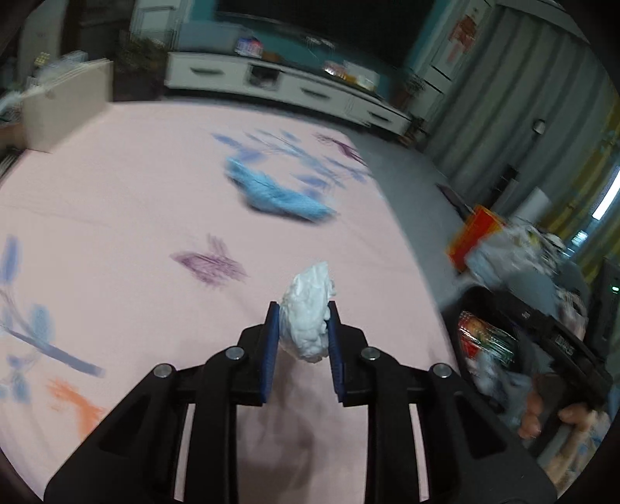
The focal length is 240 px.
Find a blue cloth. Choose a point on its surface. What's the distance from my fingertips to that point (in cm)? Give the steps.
Where the fingertips would meet: at (300, 311), depth ≈ 13.1 cm
Blue cloth: at (276, 192), depth ≈ 25.3 cm
Ahead = object depth - fingertip depth = 25.3 - 13.1 = 12.2 cm
Right of the fingertips ≈ -2.6 cm
Down from the fingertips ≈ -9.7 cm
Straight-line distance = √(ahead² + right² + down²) = √(12.2² + (-2.6)² + (-9.7)²) = 15.8 cm
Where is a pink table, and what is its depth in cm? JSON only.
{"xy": [116, 217], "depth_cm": 19.0}
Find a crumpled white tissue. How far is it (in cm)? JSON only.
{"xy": [308, 313], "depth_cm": 10.9}
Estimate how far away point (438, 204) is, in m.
1.520
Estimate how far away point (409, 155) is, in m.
1.985
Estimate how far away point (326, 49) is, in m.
1.405
